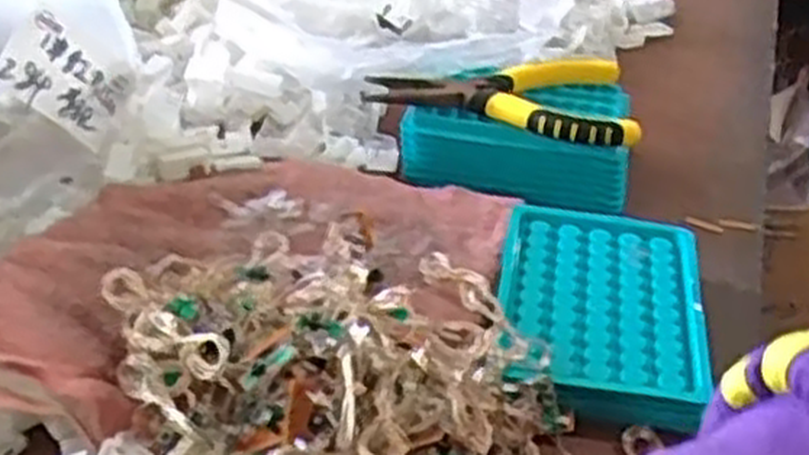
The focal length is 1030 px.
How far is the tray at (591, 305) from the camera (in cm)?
49.3
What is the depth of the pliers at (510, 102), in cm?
60.9
